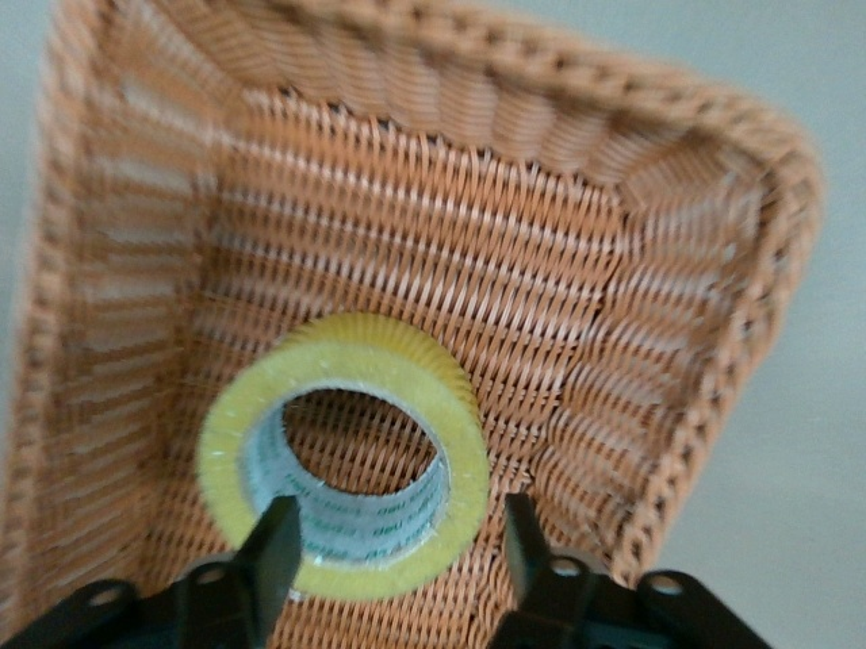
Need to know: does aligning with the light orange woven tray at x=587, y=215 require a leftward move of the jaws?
No
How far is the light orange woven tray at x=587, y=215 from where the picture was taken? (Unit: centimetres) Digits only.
21.8
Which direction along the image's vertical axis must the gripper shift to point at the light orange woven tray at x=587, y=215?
up
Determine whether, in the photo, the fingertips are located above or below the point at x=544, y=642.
Above
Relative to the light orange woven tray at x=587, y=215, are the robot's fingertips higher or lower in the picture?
Lower
